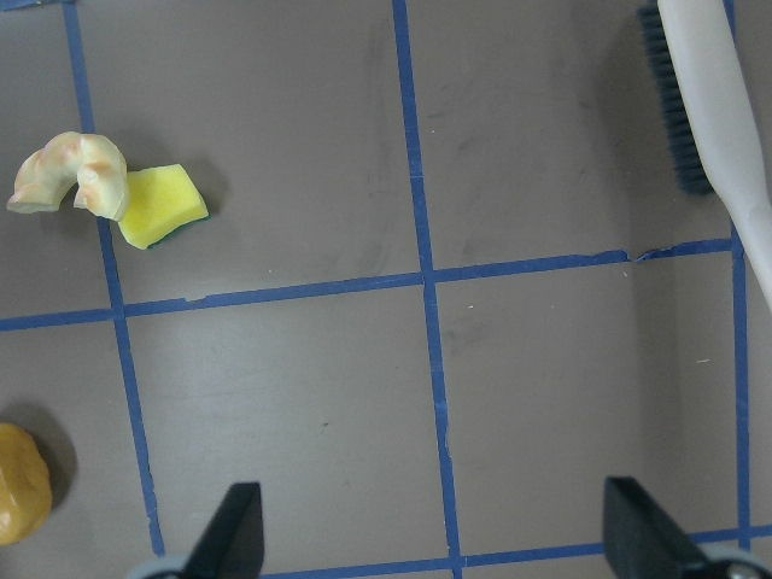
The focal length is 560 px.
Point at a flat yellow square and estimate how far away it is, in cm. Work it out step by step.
Location: (161, 204)
Edge pixels: (120, 219), (192, 181)
Span in the image = sqrt((192 - 120)^2 + (219 - 181)^2) = 81 px
Physical span: about 5.8 cm
Depth = focal length * physical span / span in the image = 560 * 5.8 / 81 = 40.1 cm
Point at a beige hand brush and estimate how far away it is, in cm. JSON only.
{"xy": [724, 132], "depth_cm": 36.3}
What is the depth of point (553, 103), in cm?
41.3
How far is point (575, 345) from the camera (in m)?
0.438
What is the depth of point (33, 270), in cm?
43.9
